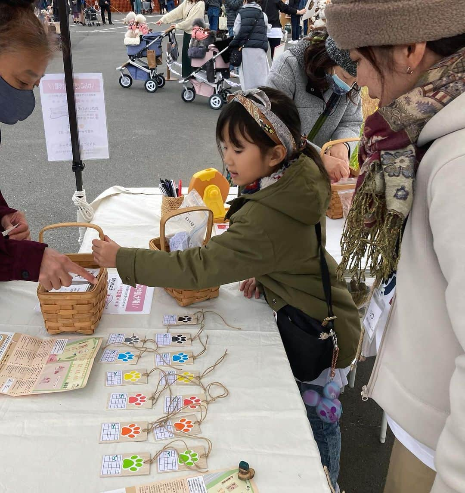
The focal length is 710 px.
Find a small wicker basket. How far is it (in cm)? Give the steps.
Location: (77, 302)
Opposite edges: (70, 332), (83, 223)
Size in the image = sqrt((83 - 70)^2 + (332 - 223)^2) = 110 px
Actual size ≈ 27.3 cm
Depth = focal length * actual size / size in the image = 710 * 27.3 / 110 = 176.2 cm
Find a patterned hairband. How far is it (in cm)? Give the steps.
Location: (265, 117)
Opposite edges: (240, 91), (295, 150)
Size in the image = sqrt((295 - 240)^2 + (150 - 91)^2) = 81 px
Actual size ≈ 20.7 cm
Depth = focal length * actual size / size in the image = 710 * 20.7 / 81 = 181.4 cm
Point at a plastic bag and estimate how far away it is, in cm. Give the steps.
Location: (189, 221)
Opposite edges: (183, 249), (196, 190)
Size in the image = sqrt((196 - 183)^2 + (249 - 190)^2) = 60 px
Actual size ≈ 17.1 cm
Depth = focal length * actual size / size in the image = 710 * 17.1 / 60 = 202.4 cm
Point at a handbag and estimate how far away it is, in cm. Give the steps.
Location: (309, 332)
Opposite edges: (303, 380), (319, 224)
Size in the image = sqrt((319 - 303)^2 + (380 - 224)^2) = 157 px
Actual size ≈ 41.5 cm
Depth = focal length * actual size / size in the image = 710 * 41.5 / 157 = 187.7 cm
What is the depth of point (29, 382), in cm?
164.3
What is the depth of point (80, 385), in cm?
162.3
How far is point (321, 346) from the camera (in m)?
1.854
